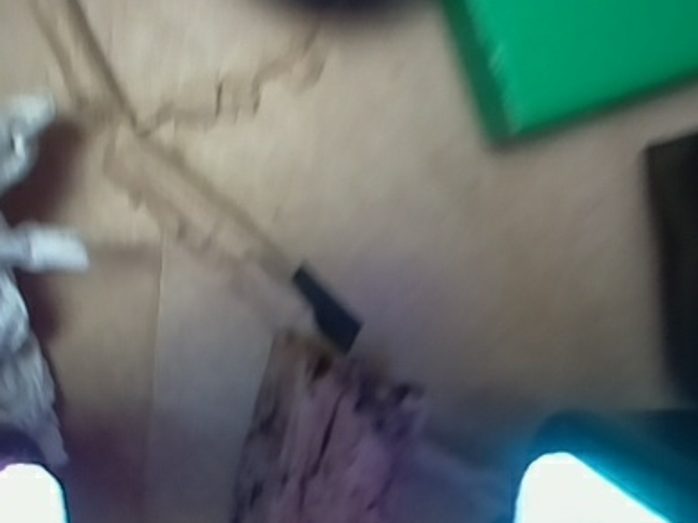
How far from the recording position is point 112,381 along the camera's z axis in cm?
8.9

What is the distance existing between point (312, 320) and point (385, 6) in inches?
1.89

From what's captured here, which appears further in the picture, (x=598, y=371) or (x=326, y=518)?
(x=598, y=371)

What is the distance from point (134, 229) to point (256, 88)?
0.092 feet

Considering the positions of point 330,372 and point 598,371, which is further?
point 598,371

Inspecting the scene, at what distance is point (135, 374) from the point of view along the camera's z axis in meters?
0.089

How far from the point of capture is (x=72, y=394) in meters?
0.088

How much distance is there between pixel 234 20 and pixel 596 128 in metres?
0.057

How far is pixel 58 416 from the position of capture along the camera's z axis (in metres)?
0.088

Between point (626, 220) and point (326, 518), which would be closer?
point (326, 518)

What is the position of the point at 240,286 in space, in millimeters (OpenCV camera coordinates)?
(-16, 4, 89)

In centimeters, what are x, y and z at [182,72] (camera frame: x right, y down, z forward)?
(-2.4, -2.8, 8.6)

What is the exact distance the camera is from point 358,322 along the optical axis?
9.3 cm

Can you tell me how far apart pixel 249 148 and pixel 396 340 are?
3.7 centimetres

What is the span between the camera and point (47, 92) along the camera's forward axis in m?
0.083

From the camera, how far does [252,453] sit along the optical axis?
0.082 m

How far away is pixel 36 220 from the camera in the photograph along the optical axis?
8.5 cm

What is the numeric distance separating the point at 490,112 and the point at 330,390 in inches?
1.77

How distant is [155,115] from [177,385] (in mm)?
41

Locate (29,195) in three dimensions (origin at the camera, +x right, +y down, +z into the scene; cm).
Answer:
(-4.8, -1.0, 8.4)

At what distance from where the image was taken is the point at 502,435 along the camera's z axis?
97mm
